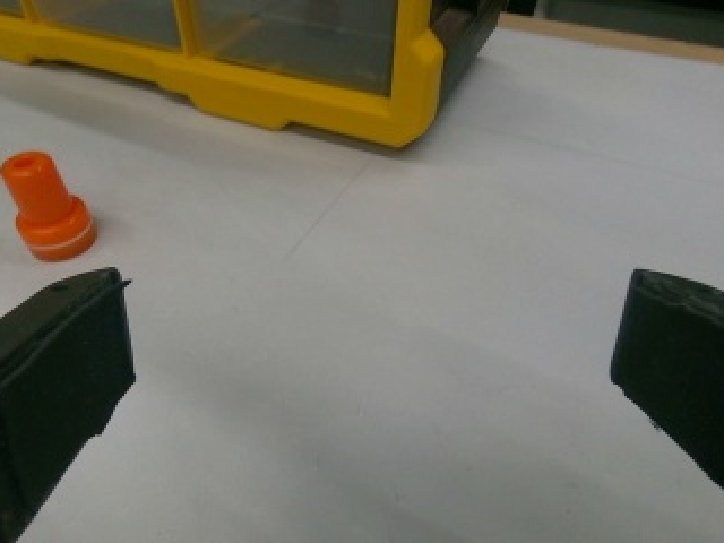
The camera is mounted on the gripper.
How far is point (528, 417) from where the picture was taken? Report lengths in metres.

It's about 0.153 metres away.

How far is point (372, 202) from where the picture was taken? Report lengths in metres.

It's about 0.222 metres away.

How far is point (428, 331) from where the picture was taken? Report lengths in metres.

It's about 0.174 metres away.

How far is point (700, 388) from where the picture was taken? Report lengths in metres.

It's about 0.075 metres away.

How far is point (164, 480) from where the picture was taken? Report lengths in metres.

It's about 0.132 metres away.

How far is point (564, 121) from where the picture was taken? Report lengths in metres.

It's about 0.279 metres away.

